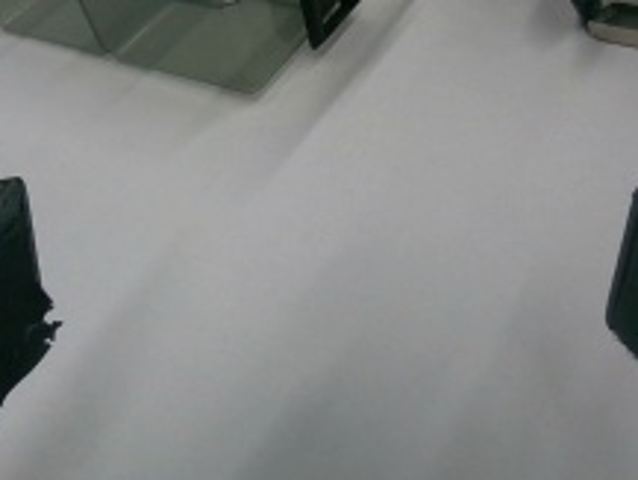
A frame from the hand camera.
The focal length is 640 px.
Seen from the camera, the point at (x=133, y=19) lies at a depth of 19.1 cm.
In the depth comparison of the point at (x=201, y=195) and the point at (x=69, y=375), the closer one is the point at (x=69, y=375).
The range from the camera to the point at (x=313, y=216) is 16.0 cm.
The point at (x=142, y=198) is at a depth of 17.3 cm.
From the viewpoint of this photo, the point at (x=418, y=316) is 13.9 cm away.
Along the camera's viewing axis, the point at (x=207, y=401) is 13.3 cm out.
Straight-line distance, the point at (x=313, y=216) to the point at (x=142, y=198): 4.9 cm.
